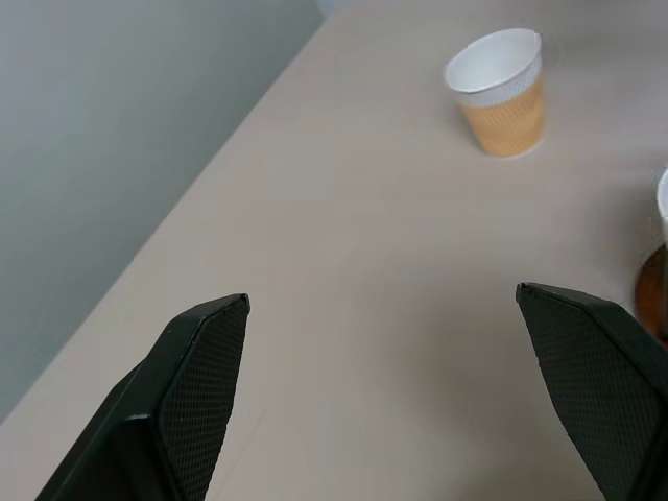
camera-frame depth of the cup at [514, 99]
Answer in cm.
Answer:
31.1 centimeters.
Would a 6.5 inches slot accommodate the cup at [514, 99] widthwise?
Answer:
Yes.
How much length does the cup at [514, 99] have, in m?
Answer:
0.097 meters.
